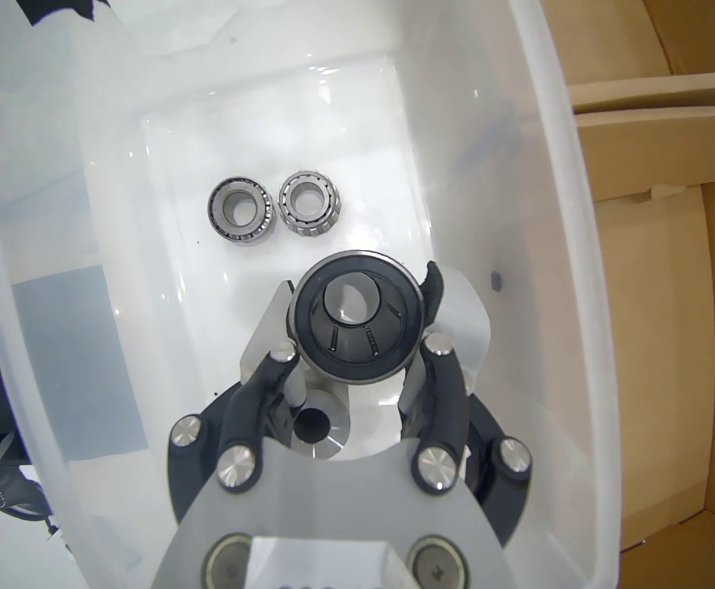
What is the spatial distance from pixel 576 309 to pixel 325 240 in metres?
0.131

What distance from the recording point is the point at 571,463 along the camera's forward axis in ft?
0.309

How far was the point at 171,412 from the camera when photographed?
0.172 m

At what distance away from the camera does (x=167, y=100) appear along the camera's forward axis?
0.537ft

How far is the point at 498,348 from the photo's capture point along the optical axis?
0.425ft

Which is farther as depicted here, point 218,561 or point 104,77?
point 104,77

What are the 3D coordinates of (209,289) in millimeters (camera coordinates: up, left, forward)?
(-4, 90, 171)

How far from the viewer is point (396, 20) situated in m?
0.140

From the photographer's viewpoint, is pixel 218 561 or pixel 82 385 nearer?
pixel 218 561

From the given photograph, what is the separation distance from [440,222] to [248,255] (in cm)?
12.2

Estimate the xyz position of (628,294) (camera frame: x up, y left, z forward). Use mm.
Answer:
(-8, -192, 168)

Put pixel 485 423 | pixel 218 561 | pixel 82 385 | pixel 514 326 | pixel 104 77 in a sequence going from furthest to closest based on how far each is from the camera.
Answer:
pixel 82 385, pixel 104 77, pixel 514 326, pixel 485 423, pixel 218 561

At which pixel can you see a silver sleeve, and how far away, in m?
(320, 429), 0.126 m

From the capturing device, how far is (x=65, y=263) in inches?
6.33

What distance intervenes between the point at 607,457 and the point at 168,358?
224 millimetres

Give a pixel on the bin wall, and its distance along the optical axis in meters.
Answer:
[559,222], 0.080 meters

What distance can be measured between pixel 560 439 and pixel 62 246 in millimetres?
282

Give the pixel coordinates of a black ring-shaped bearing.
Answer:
(358, 327)

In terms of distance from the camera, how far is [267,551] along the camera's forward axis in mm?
43

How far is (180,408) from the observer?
172 mm
